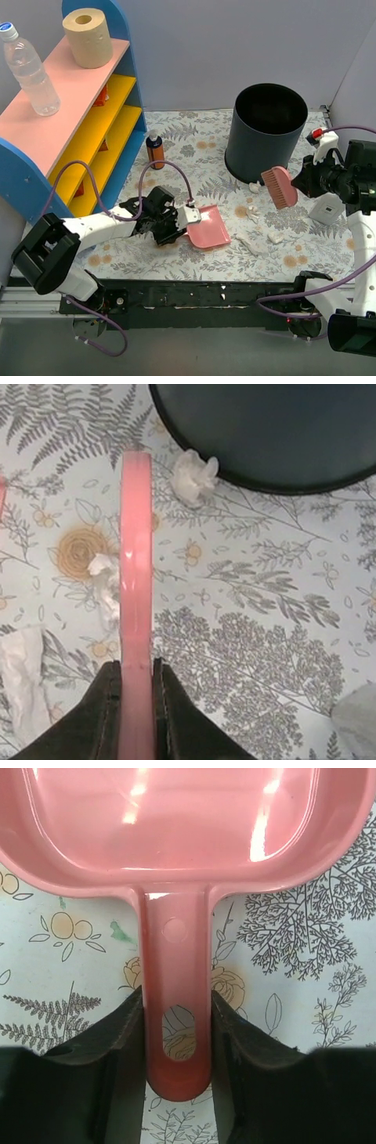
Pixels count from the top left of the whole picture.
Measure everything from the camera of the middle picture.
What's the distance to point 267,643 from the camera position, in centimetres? Around 38.8 cm
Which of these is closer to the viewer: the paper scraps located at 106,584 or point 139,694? Point 139,694
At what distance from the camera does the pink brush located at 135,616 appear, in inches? Around 5.6 in
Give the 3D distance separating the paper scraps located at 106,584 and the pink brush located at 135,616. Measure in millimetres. Around 239 mm
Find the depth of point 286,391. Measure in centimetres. Around 26.6 cm
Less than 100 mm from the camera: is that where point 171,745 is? Yes
